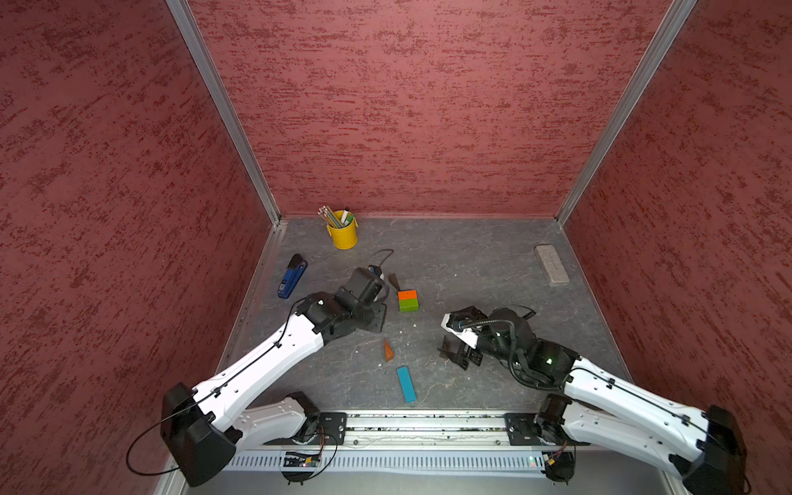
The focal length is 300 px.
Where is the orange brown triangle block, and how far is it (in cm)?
(390, 354), 85.1 cm
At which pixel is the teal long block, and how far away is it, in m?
(404, 374), 0.834 m
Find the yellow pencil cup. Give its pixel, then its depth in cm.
(345, 237), 109.9 cm
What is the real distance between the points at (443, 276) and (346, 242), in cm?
38.3
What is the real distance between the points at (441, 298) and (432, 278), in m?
0.08
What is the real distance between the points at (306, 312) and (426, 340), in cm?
49.5
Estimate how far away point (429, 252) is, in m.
1.12
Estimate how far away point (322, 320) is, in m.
0.50
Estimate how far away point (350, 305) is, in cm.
56.8
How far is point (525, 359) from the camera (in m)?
0.57
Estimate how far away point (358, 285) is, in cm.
57.1
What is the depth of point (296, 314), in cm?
50.7
